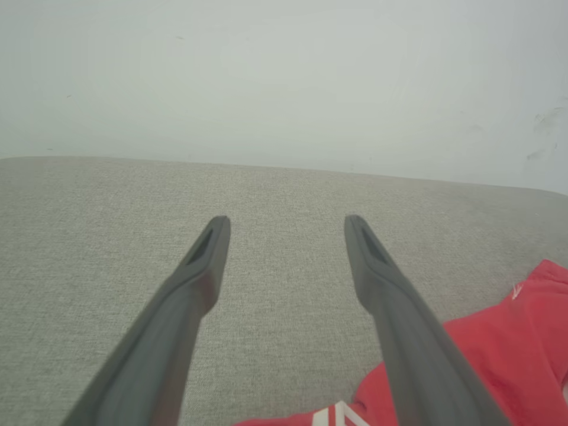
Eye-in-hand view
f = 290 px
Q: Estimate how far from the lens the surface at <300, 374> is.
A: Its depth is about 0.196m.
Q: Estimate the distance between the camera and the surface at <389, 47>.
A: I'd say 0.532m.
Q: What's the depth to the surface at <478, 103>?
A: Roughly 0.608m from the viewpoint.
Q: Next: the surface at <180, 125> or the surface at <181, 227>, which is closer to the camera?
A: The surface at <181, 227> is closest.
Q: Need depth of the surface at <5, 113> from the camera.
A: Close to 0.541m.
Q: Check whether the distance from the camera to the surface at <263, 90> exceeds 1m. Write 1 for yes and 0 for no.
A: 0
Q: What's the length of the vector from the surface at <180, 125> to the surface at <5, 113>?
A: approx 0.327m
